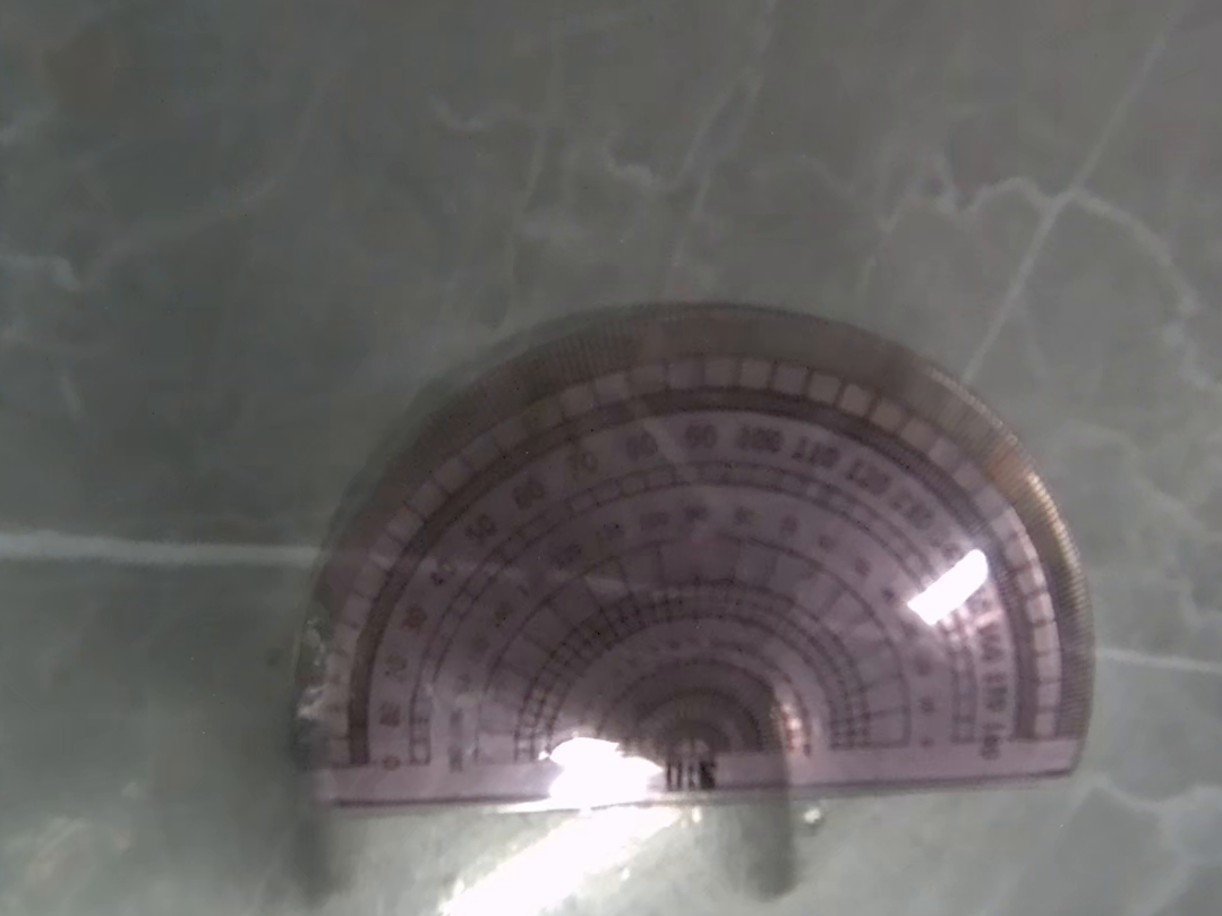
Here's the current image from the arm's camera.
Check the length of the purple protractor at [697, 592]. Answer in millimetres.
Looks like 88 millimetres.
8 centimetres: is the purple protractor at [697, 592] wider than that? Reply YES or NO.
NO.
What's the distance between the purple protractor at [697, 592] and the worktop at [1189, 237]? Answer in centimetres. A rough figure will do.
It comes to 6 centimetres.
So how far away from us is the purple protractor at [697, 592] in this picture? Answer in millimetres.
The depth is 91 millimetres.
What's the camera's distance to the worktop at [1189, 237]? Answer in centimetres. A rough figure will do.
Roughly 8 centimetres.
